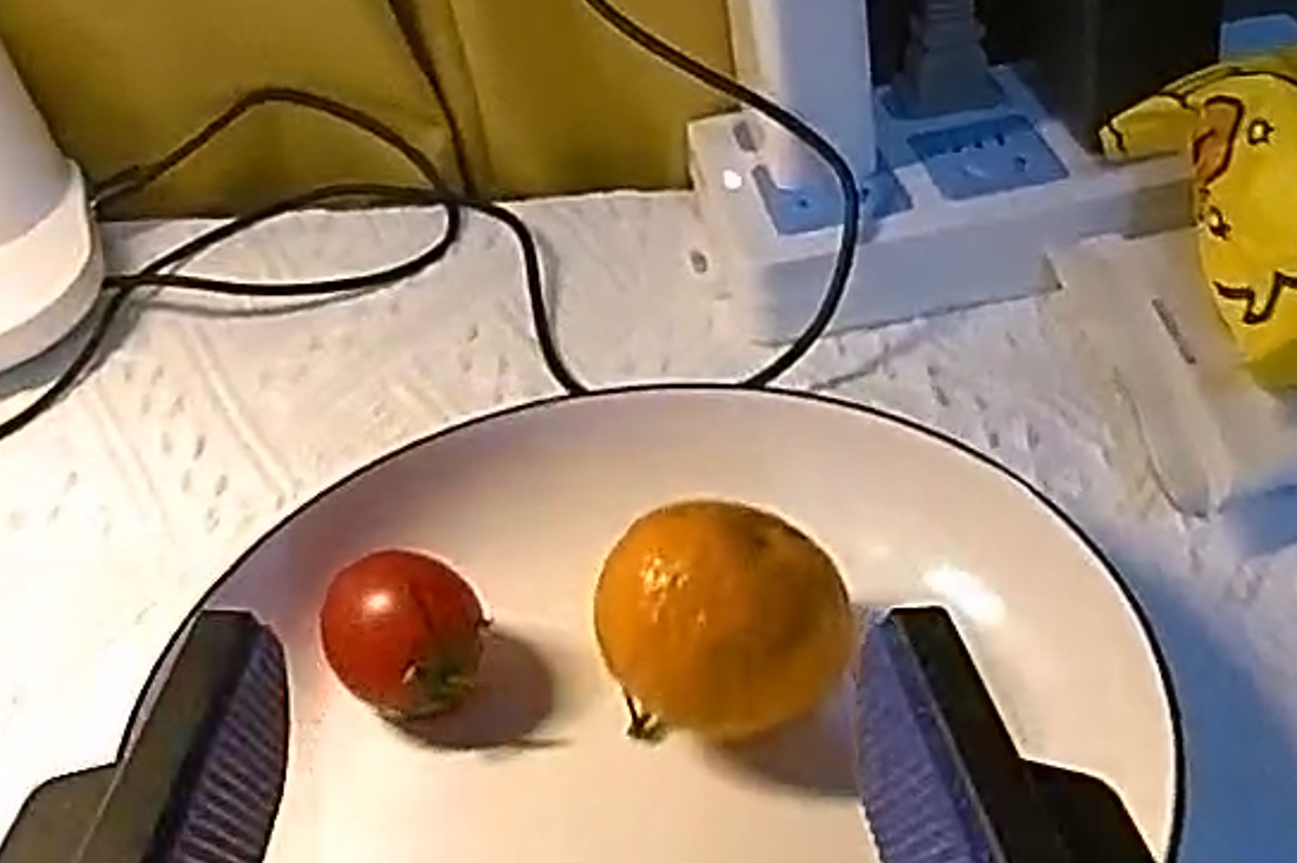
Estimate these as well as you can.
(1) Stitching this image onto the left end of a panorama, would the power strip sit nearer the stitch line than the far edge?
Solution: Yes
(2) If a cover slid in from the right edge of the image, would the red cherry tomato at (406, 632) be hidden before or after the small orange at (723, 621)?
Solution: After
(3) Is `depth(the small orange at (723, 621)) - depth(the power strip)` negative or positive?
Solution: Negative
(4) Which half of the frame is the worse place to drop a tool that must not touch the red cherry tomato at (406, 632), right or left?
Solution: Left
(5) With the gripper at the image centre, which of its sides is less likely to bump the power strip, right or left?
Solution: Left
